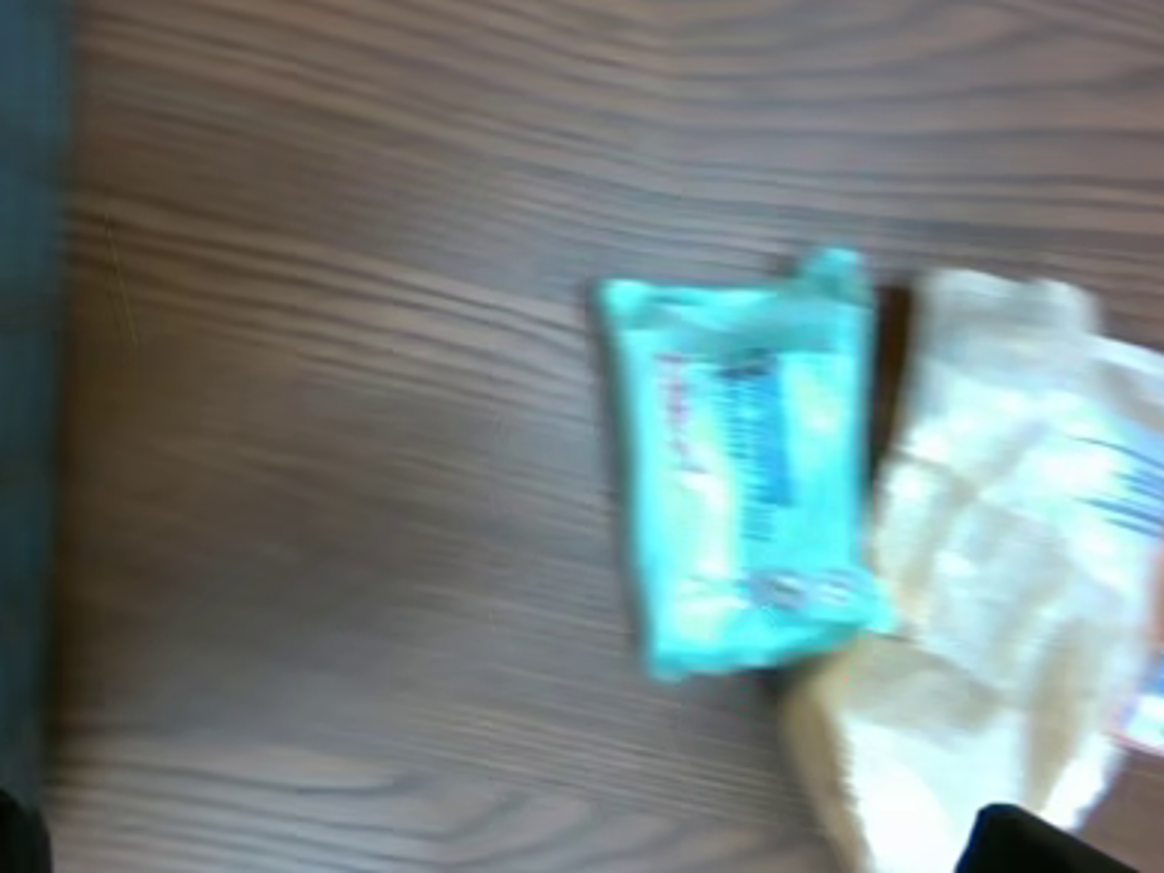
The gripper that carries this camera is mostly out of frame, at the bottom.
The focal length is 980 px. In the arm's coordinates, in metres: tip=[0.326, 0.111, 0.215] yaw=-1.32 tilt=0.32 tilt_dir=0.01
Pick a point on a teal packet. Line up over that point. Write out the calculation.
Teal packet: pixel (745, 361)
Going straight down, the gripper lands at: (438, 510)
Gap right in the image ~ 0.090 m
Gap up in the image ~ 0.049 m
Image right, in the arm's axes = (cos(yaw), sin(yaw)) = (cos(-1.32), sin(-1.32)) = (0.248, -0.969)
Image up, in the arm's axes = (-sin(yaw), cos(yaw)) = (0.969, 0.248)
Move = gap right * image right + gap up * image up = 0.090 * (0.248, -0.969) + 0.049 * (0.969, 0.248) = (0.070, -0.075) m
Goal = tip + move = (0.326, 0.111) + (0.070, -0.075) = (0.396, 0.036) m
Length of the move = sqrt(0.070**2 + (-0.075)**2) = 0.103 m
Already lined up (within 0.02 m)? 0.103 >= 0.02, so no
